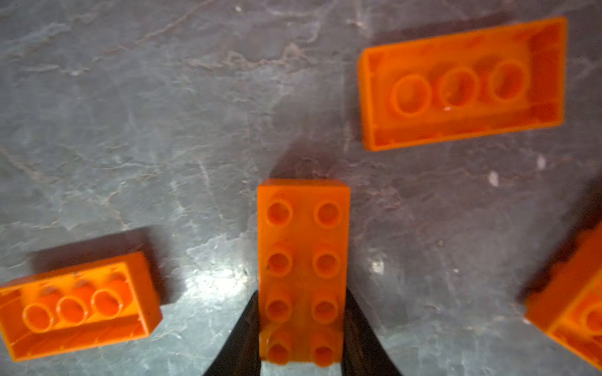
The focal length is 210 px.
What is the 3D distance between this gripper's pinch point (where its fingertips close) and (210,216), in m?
0.052

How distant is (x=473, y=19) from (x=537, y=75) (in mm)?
29

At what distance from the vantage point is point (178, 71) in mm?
86

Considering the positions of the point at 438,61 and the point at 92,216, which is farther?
the point at 92,216

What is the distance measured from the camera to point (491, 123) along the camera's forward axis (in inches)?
2.95

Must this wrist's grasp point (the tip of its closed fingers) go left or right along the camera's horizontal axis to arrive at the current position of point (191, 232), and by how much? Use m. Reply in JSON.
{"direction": "left", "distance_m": 0.047}

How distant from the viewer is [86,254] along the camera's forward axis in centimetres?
9.9

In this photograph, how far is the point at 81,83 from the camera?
0.088 meters

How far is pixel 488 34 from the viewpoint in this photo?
0.225ft

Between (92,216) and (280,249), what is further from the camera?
(92,216)

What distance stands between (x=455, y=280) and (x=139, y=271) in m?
0.138

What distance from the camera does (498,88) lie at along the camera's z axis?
75 mm

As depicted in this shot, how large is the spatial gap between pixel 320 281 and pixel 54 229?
0.405ft

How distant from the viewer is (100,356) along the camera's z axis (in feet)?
0.350

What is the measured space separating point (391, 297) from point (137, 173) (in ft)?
0.410

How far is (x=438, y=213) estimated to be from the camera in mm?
91

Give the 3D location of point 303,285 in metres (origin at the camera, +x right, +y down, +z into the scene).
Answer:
(0.002, 0.035, 0.077)

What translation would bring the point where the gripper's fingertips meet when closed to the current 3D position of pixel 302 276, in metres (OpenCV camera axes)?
(0.003, -0.019, -0.018)

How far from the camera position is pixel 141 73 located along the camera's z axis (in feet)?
0.285

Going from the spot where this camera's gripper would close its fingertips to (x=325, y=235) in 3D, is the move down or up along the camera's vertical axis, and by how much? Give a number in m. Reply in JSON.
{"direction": "up", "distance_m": 0.033}

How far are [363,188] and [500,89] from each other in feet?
0.188

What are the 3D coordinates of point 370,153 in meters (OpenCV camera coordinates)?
(0.031, -0.011, 0.088)

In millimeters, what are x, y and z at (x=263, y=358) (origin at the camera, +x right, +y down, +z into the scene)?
(-13, 64, 82)

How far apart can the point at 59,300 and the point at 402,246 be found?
0.148 meters
